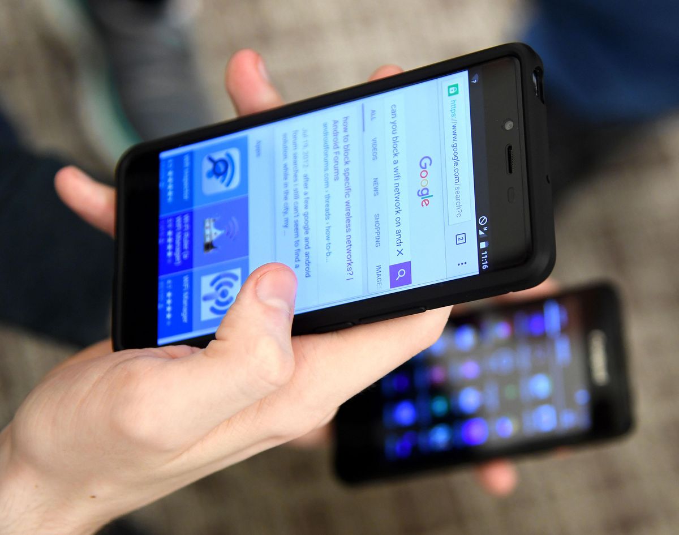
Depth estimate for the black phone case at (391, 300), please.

Around 0.285 m.

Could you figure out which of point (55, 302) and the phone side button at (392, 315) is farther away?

Farther: point (55, 302)

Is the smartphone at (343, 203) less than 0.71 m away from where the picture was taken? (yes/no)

yes

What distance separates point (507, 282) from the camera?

About 0.274 m.

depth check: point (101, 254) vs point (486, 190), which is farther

Probably point (101, 254).

